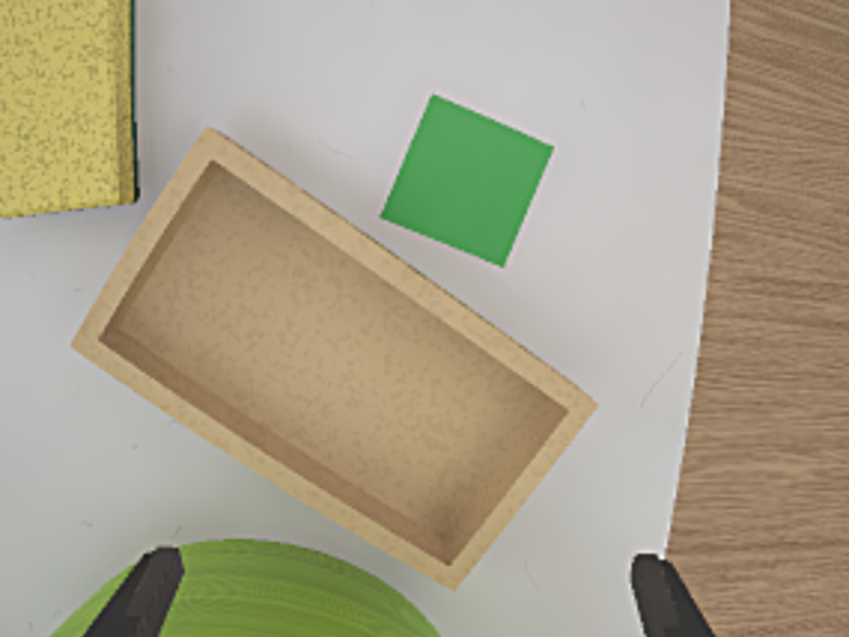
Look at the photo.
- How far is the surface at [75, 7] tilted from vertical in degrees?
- 90 degrees.
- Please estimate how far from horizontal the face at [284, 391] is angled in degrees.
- 0 degrees.
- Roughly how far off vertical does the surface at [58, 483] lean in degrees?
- 90 degrees.
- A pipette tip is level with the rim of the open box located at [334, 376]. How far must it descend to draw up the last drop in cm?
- 2.6 centimeters.
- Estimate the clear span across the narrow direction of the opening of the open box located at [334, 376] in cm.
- 7.6 centimeters.
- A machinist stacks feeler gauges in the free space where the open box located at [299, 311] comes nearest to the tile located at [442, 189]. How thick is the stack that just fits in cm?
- 0.8 centimeters.
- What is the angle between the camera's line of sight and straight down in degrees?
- 10 degrees.
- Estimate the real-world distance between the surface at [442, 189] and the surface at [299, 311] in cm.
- 7.1 centimeters.
